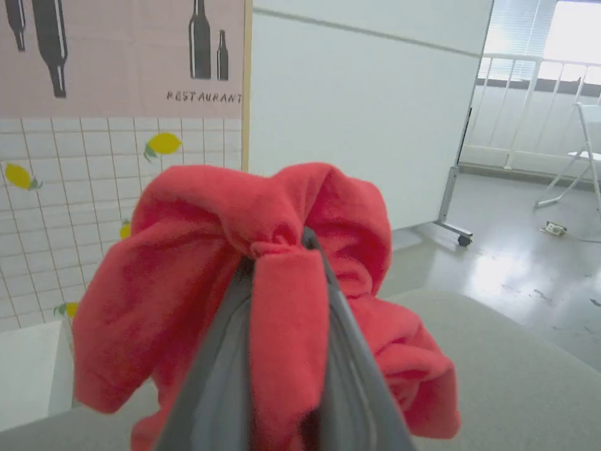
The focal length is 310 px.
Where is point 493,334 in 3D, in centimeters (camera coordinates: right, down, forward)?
(32.8, 18.6, 55.6)

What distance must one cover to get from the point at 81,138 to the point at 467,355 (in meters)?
0.804

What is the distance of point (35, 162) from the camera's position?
0.563 metres

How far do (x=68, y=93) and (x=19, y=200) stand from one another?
9.73 inches

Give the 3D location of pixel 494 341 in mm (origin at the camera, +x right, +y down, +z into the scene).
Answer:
(317, 191, 535)

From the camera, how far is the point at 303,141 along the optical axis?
111.9 centimetres

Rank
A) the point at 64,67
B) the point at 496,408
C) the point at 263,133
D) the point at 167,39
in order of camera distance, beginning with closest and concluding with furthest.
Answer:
the point at 496,408 → the point at 64,67 → the point at 167,39 → the point at 263,133

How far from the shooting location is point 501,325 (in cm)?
58.6

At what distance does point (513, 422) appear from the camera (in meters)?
0.386

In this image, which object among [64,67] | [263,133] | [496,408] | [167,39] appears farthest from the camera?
[263,133]

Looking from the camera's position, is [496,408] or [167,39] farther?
[167,39]

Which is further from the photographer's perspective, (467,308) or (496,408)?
(467,308)

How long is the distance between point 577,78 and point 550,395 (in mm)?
3367

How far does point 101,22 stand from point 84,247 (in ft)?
1.571

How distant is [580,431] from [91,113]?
3.047ft

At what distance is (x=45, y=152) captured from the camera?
56.5cm

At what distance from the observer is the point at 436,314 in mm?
584

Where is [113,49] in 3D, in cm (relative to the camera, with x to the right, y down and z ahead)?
(-37.1, -35.0, 55.8)

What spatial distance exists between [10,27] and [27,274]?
0.503m

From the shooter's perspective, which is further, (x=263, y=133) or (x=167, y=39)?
(x=263, y=133)

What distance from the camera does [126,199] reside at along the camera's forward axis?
677 mm

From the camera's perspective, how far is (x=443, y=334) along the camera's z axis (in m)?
0.522

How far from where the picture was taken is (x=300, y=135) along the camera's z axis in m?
1.099
